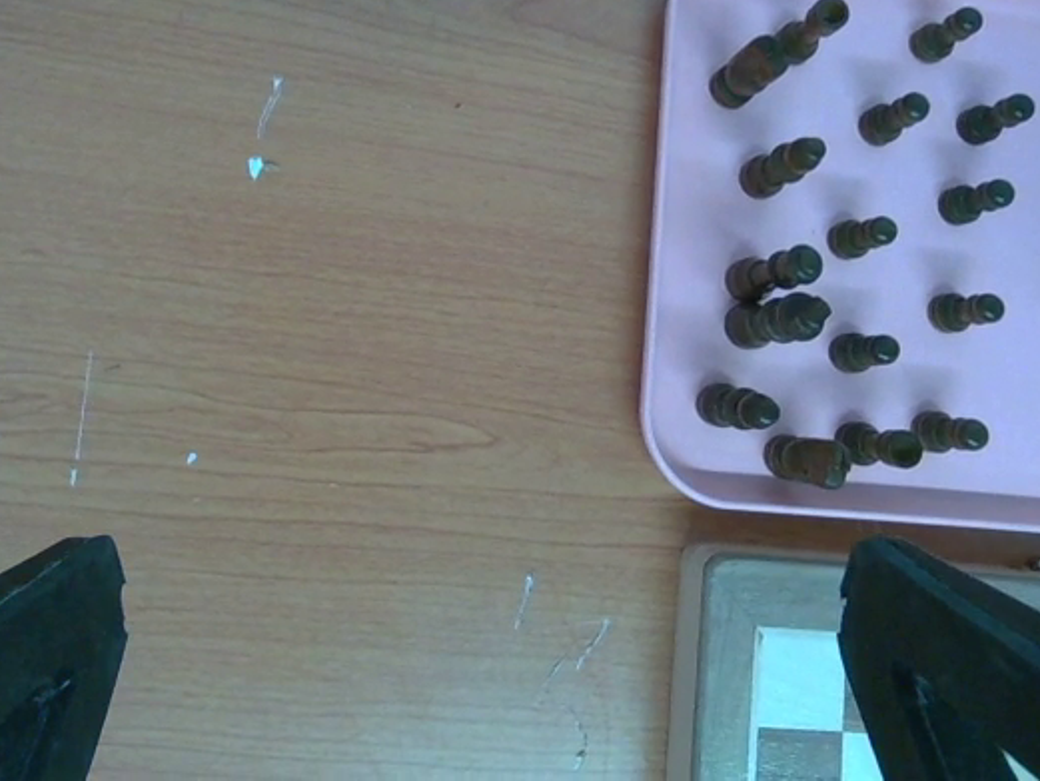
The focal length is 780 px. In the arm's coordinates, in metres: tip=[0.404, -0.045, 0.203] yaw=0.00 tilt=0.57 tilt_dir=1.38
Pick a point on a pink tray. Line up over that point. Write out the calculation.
Pink tray: pixel (1019, 372)
Where the gripper would land: (420, 468)
Offset right in the image ≈ 0.239 m
Offset up in the image ≈ 0.034 m
Image right, in the arm's axes = (cos(yaw), sin(yaw)) = (cos(0.00), sin(0.00)) = (1.000, 0.000)
Image up, in the arm's axes = (-sin(yaw), cos(yaw)) = (0.000, 1.000)
Move = offset right × image right + offset up × image up = 0.239 × (1.000, 0.000) + 0.034 × (0.000, 1.000) = (0.239, 0.034) m
Goal = tip + move = (0.404, -0.045) + (0.239, 0.034) = (0.643, -0.011) m
Distance to move = √(0.239² + 0.034²) = 0.241 m
Lined up already (within 0.02 m)? 0.241 ≥ 0.02, so no
